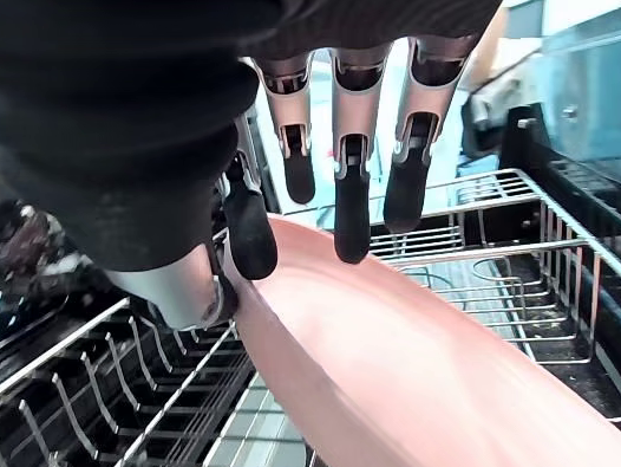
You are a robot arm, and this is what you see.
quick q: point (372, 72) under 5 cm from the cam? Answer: no
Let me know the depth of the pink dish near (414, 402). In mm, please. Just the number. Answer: 140
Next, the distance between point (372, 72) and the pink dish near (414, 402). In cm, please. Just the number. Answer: 12.0
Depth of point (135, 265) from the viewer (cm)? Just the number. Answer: 7.9
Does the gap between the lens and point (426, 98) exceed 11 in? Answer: no
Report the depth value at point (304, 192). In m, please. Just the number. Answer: 0.180
